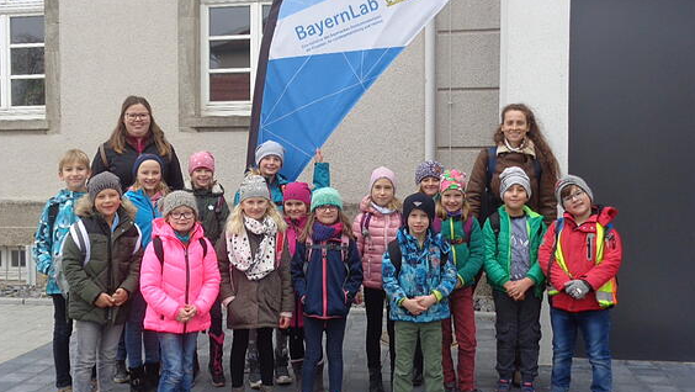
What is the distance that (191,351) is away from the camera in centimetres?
399

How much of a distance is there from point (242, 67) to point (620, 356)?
4.97 m

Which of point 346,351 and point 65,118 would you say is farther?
point 65,118

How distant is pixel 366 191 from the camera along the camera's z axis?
7.46m

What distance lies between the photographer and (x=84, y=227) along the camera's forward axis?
3906mm

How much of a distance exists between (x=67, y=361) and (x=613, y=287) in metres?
3.45

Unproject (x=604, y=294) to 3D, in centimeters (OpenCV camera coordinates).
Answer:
(154, 59, 426)

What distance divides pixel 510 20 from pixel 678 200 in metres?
1.85

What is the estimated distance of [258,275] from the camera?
407 centimetres

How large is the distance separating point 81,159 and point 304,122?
1.51 meters

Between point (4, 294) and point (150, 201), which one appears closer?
point (150, 201)

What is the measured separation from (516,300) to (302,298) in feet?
4.49

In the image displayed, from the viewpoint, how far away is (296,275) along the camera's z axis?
167 inches

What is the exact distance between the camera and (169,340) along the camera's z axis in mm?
3893

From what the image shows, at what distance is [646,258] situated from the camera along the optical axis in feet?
17.7

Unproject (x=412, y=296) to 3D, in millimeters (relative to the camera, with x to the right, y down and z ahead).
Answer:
(378, 588, 4105)

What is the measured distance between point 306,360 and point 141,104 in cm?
209

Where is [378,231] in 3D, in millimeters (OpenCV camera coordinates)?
(198, 223, 4437)

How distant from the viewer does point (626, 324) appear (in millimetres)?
5444

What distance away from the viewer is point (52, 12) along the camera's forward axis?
7.93 m

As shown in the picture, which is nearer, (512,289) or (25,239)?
(512,289)

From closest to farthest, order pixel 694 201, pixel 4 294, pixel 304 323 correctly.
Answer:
1. pixel 304 323
2. pixel 694 201
3. pixel 4 294

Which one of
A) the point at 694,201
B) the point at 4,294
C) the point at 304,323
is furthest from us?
the point at 4,294
